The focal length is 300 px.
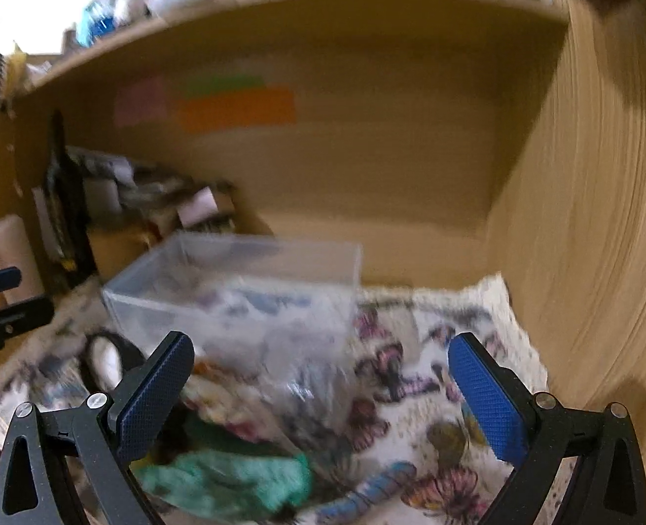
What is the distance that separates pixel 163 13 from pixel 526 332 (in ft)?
1.730

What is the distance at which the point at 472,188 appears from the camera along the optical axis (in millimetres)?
443

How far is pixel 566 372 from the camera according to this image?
0.683 ft

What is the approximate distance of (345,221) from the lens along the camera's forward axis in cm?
50.5

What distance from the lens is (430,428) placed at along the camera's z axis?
0.710 feet

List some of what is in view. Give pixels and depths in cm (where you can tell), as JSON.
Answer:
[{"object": "shelf", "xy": [278, 4], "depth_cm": 20.2}, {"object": "teal cloth", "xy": [234, 482], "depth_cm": 14.0}, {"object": "clear plastic box", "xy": [234, 289]}, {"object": "wooden side wall", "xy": [625, 245]}]

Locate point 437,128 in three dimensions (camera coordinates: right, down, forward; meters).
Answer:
(0.176, -0.205, 0.411)

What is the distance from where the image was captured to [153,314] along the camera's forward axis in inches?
10.17

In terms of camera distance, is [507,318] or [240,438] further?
[507,318]

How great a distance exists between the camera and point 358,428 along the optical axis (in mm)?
224

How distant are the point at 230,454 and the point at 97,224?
37.5cm

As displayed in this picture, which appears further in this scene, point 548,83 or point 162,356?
point 548,83

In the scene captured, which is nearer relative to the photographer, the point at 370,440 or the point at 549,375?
the point at 370,440

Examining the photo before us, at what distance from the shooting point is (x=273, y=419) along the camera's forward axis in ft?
0.638

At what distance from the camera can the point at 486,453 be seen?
0.181m

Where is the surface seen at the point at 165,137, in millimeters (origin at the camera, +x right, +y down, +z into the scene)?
(-292, -228, 474)

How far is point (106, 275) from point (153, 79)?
36.1 cm

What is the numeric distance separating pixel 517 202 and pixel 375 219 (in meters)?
0.233
